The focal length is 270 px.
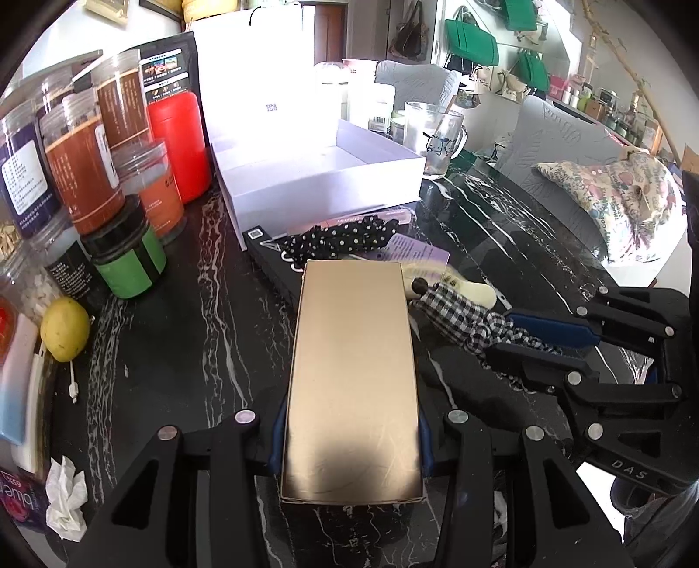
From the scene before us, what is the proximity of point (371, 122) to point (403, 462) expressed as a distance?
0.631 meters

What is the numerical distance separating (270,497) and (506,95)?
2773mm

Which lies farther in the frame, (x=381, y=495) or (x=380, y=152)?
(x=380, y=152)

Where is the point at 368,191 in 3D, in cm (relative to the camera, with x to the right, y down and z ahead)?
(2.1, -11.2, 27.2)

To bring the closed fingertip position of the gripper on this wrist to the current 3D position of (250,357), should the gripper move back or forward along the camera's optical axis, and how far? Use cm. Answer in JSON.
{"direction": "forward", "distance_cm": 4.3}

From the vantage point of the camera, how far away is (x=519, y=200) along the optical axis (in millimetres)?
360

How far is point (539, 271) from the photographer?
0.804ft

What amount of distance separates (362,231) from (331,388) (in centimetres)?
14.4

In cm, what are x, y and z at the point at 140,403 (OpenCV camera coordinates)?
(-15.0, 7.8, 13.9)

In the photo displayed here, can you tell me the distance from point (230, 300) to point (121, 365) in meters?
0.114

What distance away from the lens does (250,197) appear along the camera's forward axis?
8.27 inches

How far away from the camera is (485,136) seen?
1.863 meters

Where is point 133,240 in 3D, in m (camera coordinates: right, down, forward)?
(-0.183, -0.047, 0.170)

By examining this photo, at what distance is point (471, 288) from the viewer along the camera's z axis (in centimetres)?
14.0

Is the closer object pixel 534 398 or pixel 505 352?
pixel 505 352

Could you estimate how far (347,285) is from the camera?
0.372 ft

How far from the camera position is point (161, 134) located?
216 mm

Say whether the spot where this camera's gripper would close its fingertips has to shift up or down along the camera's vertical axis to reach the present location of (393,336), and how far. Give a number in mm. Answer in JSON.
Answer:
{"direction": "up", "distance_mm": 20}

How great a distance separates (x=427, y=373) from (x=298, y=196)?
187 mm

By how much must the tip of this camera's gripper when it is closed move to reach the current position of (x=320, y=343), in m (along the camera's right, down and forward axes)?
(-0.010, -0.017, -0.033)

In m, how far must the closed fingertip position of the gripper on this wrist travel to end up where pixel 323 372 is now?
0.042

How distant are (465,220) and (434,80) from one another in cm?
65.0

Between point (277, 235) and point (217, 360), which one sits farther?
point (277, 235)

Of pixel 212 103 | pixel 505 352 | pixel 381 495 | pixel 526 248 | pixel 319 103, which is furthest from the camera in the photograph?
pixel 319 103

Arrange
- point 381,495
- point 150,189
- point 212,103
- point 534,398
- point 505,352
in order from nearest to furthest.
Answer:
point 381,495, point 505,352, point 534,398, point 150,189, point 212,103

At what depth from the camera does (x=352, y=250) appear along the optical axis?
0.213 m

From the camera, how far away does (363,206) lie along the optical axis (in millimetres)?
284
